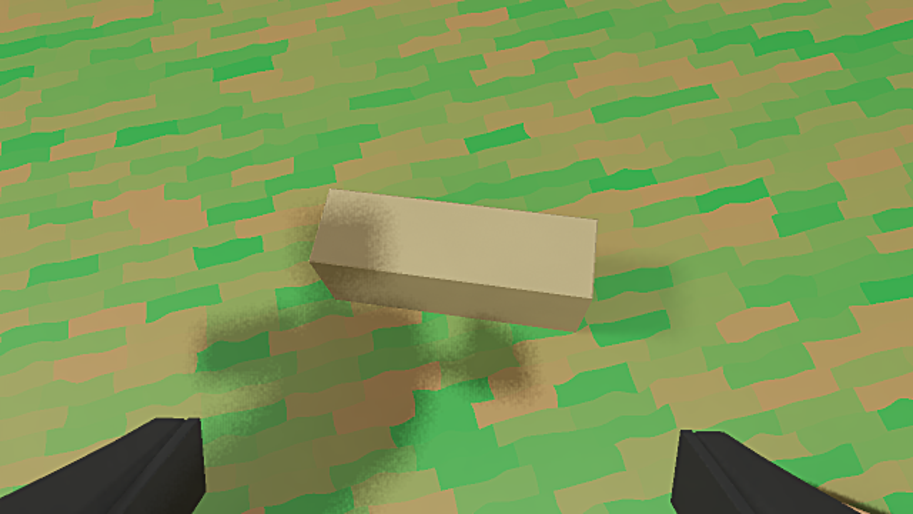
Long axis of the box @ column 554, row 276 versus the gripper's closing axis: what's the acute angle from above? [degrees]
8°
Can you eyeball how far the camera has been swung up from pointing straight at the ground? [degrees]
24°
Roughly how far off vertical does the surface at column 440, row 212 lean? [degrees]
90°
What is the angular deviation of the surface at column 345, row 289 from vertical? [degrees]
0°
